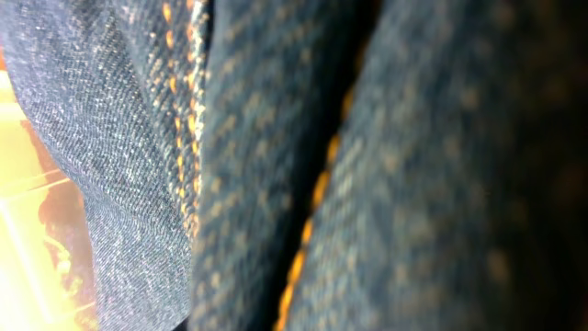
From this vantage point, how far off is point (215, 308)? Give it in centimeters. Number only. 5.8
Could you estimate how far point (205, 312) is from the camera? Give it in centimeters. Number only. 5.8
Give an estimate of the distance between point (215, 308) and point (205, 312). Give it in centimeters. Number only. 0.2
